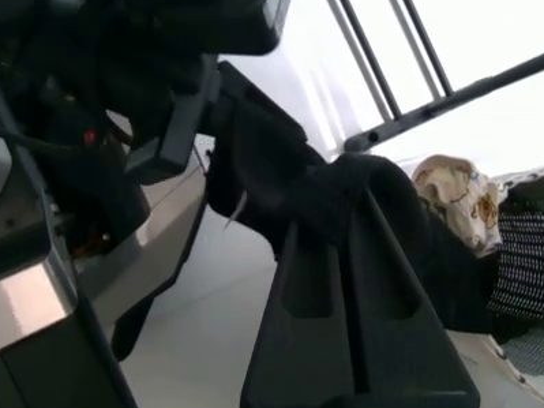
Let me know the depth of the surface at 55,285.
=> 371 millimetres.
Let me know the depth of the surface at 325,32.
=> 936 millimetres.
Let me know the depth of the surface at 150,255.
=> 648 millimetres.
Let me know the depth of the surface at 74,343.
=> 379 millimetres.
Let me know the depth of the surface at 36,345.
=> 371 millimetres.
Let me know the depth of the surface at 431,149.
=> 979 millimetres.
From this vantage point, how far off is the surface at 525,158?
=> 1018 millimetres.
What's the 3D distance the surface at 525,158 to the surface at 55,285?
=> 1032 millimetres.
